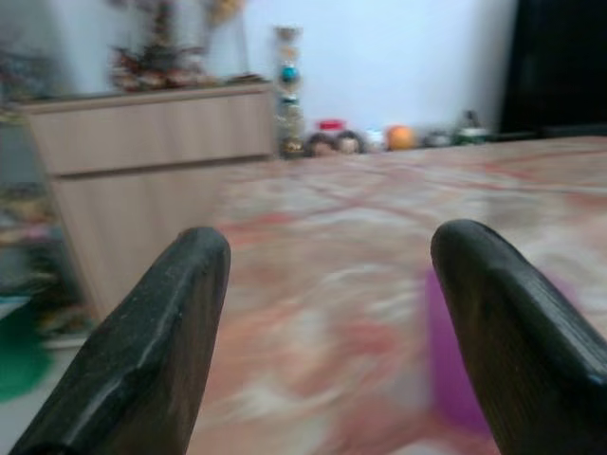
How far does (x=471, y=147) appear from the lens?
2.975 ft

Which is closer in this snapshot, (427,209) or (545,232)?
(545,232)

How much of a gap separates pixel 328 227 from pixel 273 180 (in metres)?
0.286

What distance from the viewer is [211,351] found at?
0.088 metres

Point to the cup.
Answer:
(455,364)

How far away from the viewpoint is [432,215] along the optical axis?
1.697 ft

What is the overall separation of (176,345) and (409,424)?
0.210m

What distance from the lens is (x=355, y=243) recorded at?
0.457 m

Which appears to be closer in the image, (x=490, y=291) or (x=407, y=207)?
(x=490, y=291)

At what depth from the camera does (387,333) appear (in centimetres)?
30.4

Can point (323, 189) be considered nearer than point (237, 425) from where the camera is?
No

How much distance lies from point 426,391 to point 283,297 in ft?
0.521

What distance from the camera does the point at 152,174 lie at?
0.954m

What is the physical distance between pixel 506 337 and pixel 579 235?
456 mm

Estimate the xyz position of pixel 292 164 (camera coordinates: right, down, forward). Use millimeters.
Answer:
(-27, -134, 831)

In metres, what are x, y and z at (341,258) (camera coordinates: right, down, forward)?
(0.041, 0.036, 0.425)

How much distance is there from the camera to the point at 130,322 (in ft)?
0.202

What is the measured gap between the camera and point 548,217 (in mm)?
482
